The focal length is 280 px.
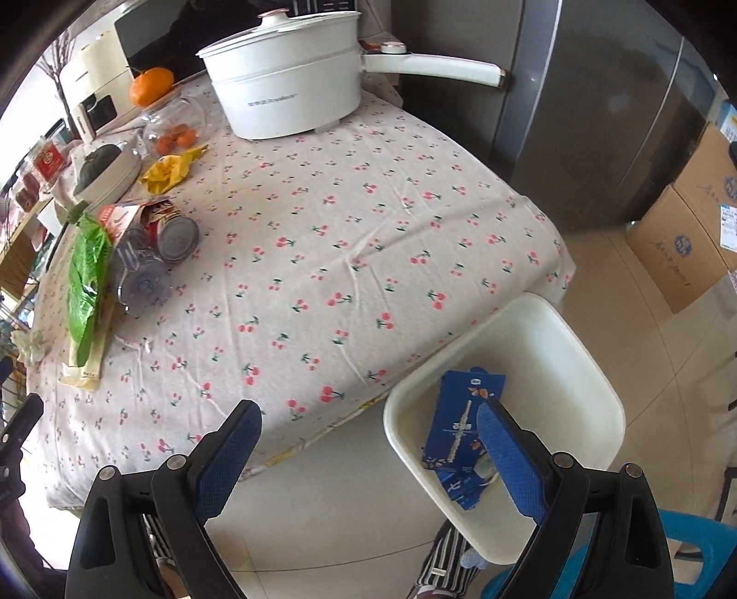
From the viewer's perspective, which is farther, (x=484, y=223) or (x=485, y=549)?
(x=484, y=223)

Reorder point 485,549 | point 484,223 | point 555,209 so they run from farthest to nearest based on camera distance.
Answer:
point 555,209, point 484,223, point 485,549

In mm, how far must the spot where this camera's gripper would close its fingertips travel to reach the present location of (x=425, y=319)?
101

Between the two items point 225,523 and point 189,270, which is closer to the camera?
point 189,270

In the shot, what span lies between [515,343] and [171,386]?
1.289ft

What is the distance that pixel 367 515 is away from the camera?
0.41 metres

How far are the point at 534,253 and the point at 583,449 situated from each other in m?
0.25

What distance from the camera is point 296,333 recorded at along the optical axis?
21.4 cm

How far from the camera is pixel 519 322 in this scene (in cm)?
30.6

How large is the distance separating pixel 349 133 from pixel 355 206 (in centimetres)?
16.0

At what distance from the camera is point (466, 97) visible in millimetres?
394

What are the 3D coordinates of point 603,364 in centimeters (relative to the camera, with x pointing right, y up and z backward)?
(55.3, -9.4, -50.0)

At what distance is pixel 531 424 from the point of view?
1.177 feet

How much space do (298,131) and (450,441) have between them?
495mm

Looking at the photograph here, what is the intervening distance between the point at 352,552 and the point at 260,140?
2.282ft

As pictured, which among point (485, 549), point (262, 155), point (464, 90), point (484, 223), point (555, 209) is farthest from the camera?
point (555, 209)

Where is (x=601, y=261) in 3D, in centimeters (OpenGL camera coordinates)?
(67.7, 18.6, -61.1)

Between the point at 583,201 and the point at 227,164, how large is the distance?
2.422 ft

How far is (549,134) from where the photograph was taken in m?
0.31

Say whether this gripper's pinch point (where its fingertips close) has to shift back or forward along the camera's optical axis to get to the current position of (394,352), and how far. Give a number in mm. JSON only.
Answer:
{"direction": "forward", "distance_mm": 76}

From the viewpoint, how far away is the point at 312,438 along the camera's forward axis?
0.25m

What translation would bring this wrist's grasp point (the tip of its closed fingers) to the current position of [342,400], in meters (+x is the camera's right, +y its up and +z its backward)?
(-0.021, -0.020, -0.076)

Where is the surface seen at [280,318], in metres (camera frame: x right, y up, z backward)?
(-0.072, 0.005, -0.219)

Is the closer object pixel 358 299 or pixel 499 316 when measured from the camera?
pixel 358 299

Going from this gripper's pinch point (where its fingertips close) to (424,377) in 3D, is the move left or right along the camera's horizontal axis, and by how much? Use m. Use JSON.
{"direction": "right", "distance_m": 0.047}

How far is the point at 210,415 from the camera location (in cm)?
18.8

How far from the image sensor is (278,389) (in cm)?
19.6
